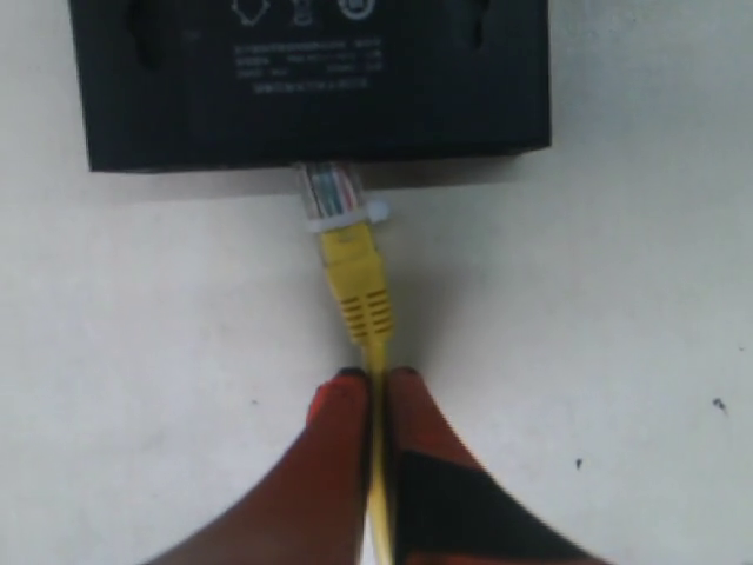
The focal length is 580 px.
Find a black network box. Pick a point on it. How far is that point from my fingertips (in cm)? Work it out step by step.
Where the fingertips would meet: at (383, 410), depth ~ 12.0 cm
Black network box: at (194, 82), depth ~ 10.3 cm
Forward = object depth - fingertip depth = 10.3 - 12.0 = -1.7 cm
Right of the fingertips ~ -3.3 cm
Down from the fingertips ~ -6.2 cm
Total distance = sqrt(forward**2 + right**2 + down**2) = sqrt((-1.7)**2 + (-3.3)**2 + (-6.2)**2) = 7.2 cm
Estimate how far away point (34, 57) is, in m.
0.119
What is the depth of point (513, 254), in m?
0.121
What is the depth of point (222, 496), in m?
0.130
